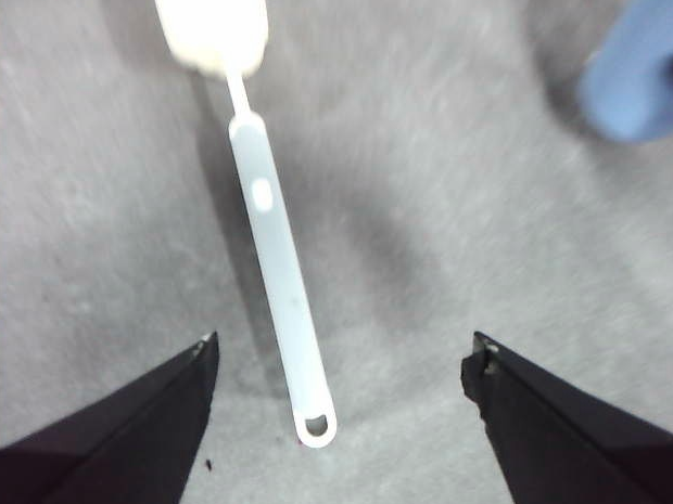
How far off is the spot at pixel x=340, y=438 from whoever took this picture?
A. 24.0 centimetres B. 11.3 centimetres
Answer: A. 24.0 centimetres
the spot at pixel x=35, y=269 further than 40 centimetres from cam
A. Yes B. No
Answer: B. No
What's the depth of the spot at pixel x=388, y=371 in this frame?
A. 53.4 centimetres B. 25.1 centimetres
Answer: B. 25.1 centimetres
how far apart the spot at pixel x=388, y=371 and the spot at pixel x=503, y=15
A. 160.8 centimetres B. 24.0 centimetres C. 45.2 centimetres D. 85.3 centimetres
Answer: B. 24.0 centimetres
